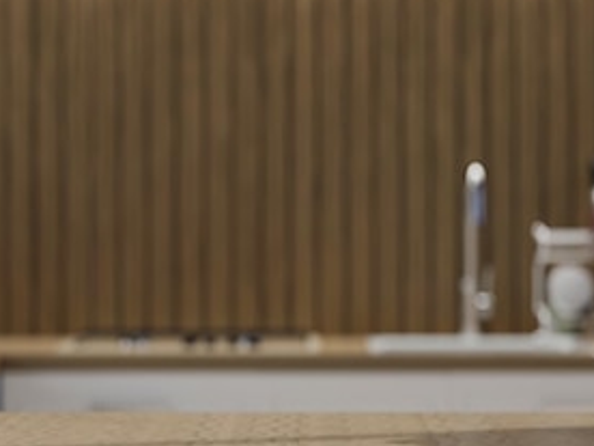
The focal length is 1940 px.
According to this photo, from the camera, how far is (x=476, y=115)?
4486 mm

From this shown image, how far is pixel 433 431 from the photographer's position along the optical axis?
6.61 feet

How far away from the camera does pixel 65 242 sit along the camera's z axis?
453 cm

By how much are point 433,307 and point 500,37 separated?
2.11 feet

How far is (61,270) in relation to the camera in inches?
178

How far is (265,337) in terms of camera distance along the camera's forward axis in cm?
432

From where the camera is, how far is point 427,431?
2.02 metres

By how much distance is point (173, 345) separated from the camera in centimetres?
411

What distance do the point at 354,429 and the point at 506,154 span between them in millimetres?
2521

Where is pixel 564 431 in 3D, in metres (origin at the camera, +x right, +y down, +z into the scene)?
(0.28, 0.22, 2.00)

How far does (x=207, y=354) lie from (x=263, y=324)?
0.67 meters

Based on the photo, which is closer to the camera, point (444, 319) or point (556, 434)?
point (556, 434)

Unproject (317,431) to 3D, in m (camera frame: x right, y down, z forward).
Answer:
(0.02, 0.22, 2.02)

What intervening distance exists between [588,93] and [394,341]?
2.41 ft

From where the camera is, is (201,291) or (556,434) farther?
(201,291)

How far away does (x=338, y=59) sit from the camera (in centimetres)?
449

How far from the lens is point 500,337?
14.6 ft

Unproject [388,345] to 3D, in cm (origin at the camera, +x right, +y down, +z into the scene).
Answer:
(20, 27, 423)

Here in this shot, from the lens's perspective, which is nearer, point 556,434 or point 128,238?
point 556,434

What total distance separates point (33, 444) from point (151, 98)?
2666 mm

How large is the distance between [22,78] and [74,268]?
1.50 feet
